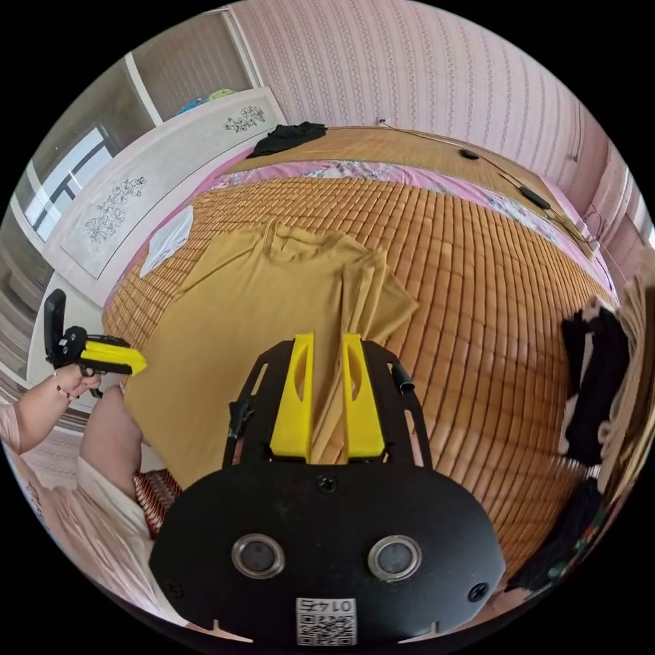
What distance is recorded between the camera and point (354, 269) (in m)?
0.335

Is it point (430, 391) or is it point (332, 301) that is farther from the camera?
point (332, 301)

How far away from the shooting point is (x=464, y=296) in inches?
10.84

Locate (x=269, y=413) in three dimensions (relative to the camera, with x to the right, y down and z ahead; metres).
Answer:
(-0.023, 0.032, 0.069)

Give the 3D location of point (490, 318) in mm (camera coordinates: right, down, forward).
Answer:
(271, -22, 251)

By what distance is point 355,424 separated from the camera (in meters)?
0.065

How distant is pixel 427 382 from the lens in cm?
23.4

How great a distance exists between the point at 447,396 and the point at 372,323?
0.502ft

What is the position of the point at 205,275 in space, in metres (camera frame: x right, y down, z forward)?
(-0.303, -0.139, 0.402)

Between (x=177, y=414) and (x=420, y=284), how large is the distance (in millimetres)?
504

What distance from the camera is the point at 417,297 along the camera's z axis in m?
0.290

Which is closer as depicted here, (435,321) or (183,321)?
(435,321)

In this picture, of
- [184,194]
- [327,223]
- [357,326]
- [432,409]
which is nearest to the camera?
[432,409]

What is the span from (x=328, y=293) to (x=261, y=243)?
0.761 feet

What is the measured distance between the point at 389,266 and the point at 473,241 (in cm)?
22.2

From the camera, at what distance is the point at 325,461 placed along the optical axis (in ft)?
0.708

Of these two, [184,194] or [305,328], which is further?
[184,194]

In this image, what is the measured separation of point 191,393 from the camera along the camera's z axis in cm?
28.5

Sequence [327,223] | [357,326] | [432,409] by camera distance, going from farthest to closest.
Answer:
[327,223] → [357,326] → [432,409]

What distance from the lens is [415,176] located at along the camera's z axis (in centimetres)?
46.1

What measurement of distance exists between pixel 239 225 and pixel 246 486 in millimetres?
628

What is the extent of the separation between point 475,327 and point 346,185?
52.8 cm

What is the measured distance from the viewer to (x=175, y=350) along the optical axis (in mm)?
333
